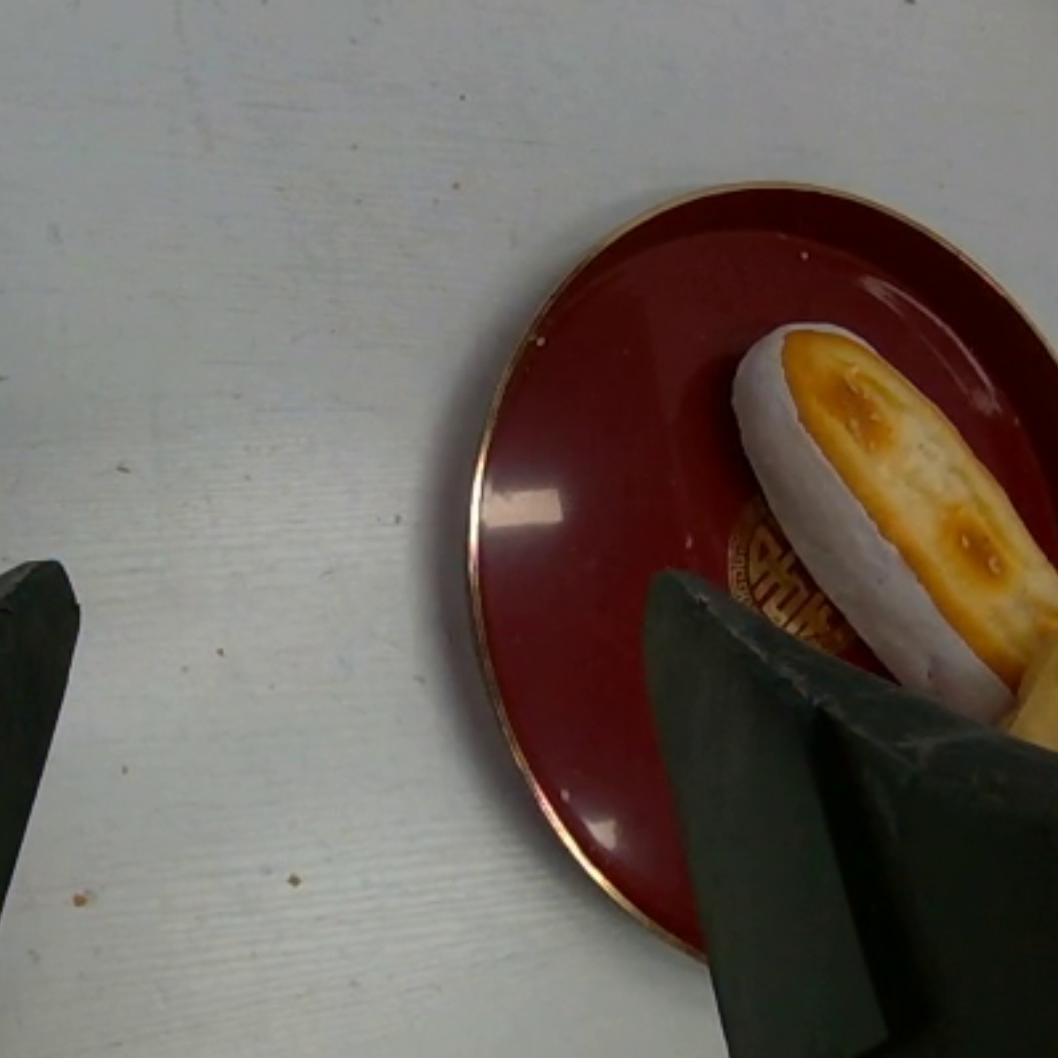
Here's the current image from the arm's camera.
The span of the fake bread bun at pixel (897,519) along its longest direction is 152mm.
